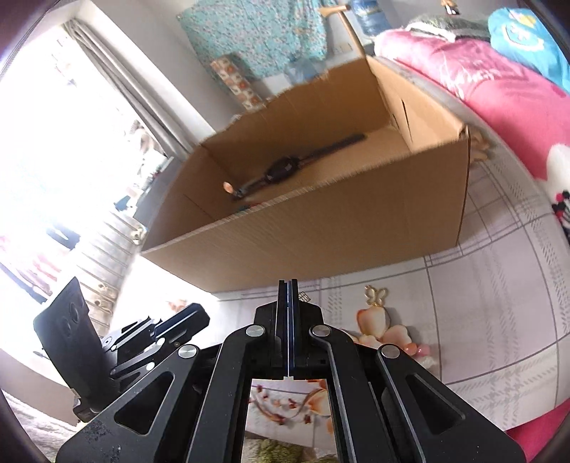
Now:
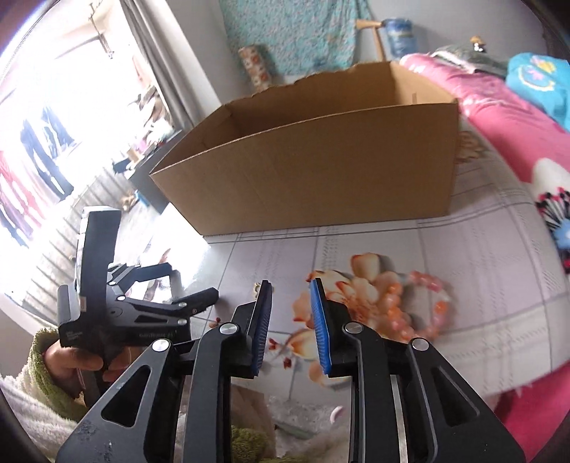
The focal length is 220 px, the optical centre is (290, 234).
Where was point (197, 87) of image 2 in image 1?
[178, 111]
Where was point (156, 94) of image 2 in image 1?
[140, 127]
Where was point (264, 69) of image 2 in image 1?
[240, 77]
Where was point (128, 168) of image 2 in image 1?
[130, 205]
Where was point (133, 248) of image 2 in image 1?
[152, 282]
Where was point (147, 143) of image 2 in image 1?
[143, 177]
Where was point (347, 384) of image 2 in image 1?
hidden
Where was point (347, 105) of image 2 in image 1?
[329, 118]
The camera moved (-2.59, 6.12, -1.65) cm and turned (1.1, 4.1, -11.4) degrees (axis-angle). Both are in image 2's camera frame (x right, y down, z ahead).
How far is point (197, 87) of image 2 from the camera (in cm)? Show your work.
In image 1: (178, 111)
Lens distortion: too large to triangulate
Depth by eye ≈ 140.5 cm
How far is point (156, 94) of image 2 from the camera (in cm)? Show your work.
In image 1: (140, 127)
Lens distortion: too large to triangulate
Depth by eye ≈ 142.2 cm
